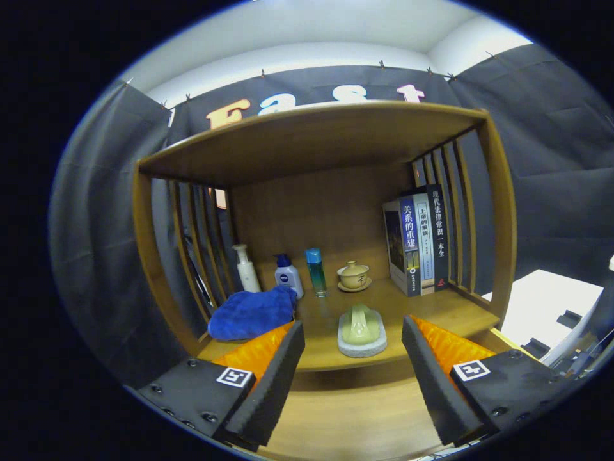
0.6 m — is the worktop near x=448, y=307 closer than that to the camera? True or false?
true
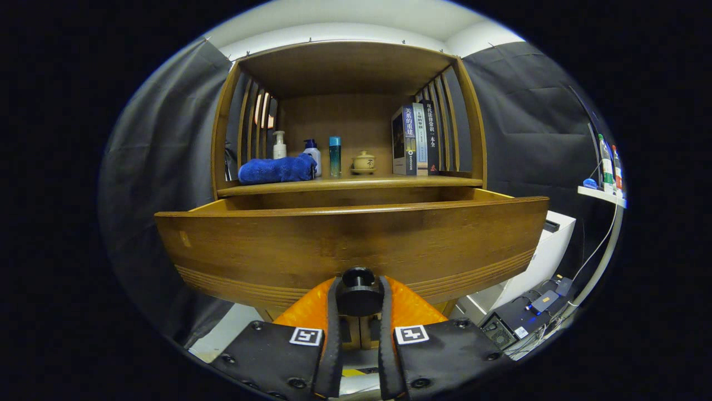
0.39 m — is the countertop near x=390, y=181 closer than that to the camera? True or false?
true
